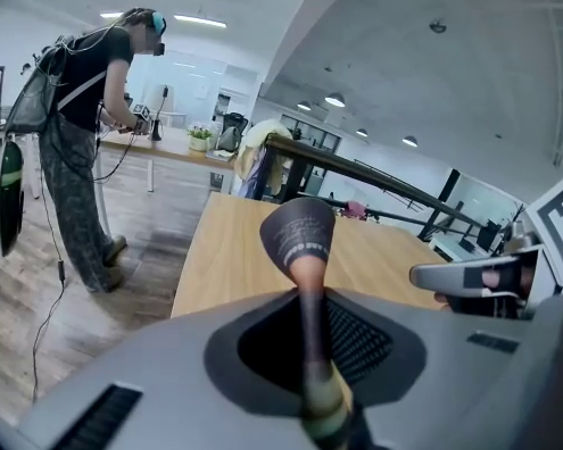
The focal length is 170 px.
Which one is closer to the lens, the spot at pixel (329, 134) or the spot at pixel (420, 77), in this image?

That would be the spot at pixel (420, 77).

what is distance of the spot at pixel (395, 268) to the camera
Answer in m.

Somewhere near 0.53 metres.

What is the depth value of the spot at pixel (175, 159)? Answer in m.

The spot at pixel (175, 159) sits about 0.86 metres away.

Determine the additional camera distance of the spot at pixel (372, 55) over the spot at pixel (253, 128). Answer in m.

Looks like 1.56 metres.

distance camera the spot at pixel (435, 91)
Answer in m.

The depth is 2.26 metres.

distance from the spot at pixel (175, 159) to the spot at pixel (253, 128)? Answer in m.

I'd say 0.51 metres.

Distance of the spot at pixel (435, 91) relative to the spot at pixel (395, 268)? Answer in m.

Roughly 4.76 metres in a straight line.

